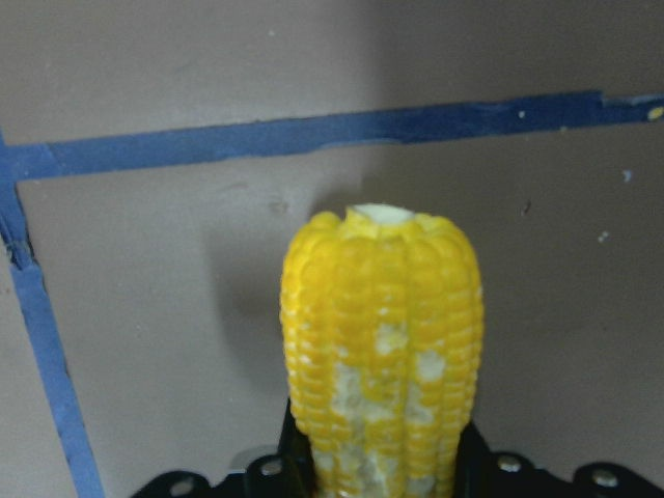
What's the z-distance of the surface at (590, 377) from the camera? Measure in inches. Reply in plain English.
The surface at (590, 377) is at a depth of 6.4 in.

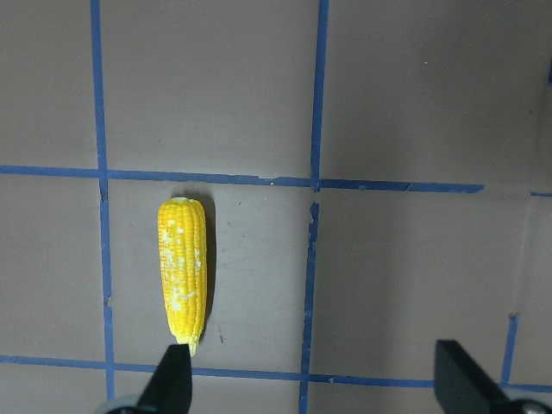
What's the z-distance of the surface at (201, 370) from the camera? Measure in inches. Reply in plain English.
The surface at (201, 370) is at a depth of 19.3 in.

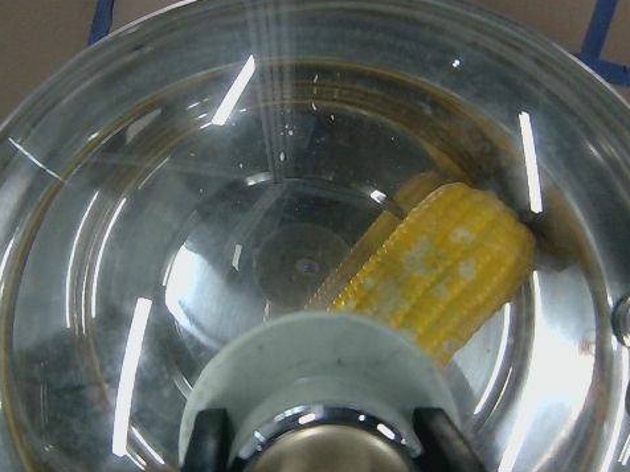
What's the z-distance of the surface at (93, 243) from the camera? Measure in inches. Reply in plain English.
The surface at (93, 243) is at a depth of 9.0 in.

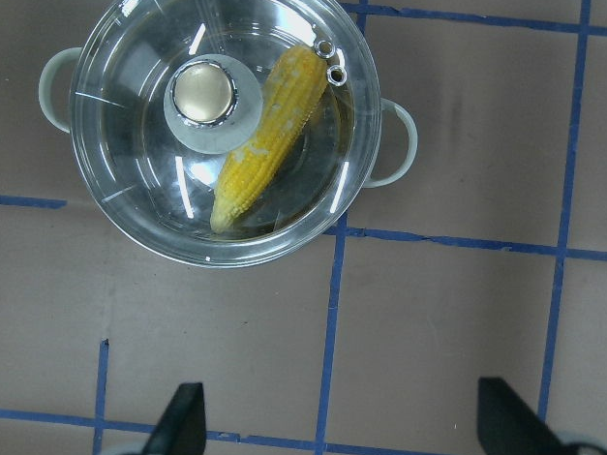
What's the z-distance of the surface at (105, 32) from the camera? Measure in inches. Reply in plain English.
The surface at (105, 32) is at a depth of 13.9 in.

